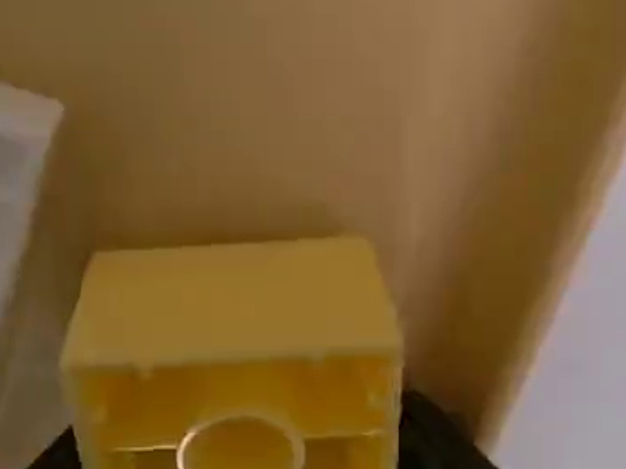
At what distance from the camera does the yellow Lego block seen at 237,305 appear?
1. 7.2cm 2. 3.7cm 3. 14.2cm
1. 7.2cm
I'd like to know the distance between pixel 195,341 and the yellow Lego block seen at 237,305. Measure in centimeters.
0.7cm
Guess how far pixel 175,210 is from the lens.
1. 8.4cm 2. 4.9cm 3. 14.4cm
1. 8.4cm
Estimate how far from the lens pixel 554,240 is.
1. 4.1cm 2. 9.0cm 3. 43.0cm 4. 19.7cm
2. 9.0cm
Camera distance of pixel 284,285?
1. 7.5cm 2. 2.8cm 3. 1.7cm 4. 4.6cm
1. 7.5cm
